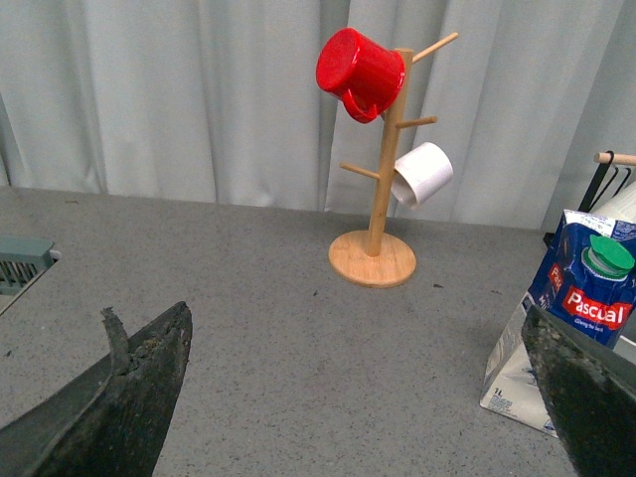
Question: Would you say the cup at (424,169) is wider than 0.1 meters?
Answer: nope

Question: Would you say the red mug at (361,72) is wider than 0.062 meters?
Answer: yep

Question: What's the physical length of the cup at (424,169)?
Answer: approximately 0.090 meters

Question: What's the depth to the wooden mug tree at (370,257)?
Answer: approximately 0.586 meters

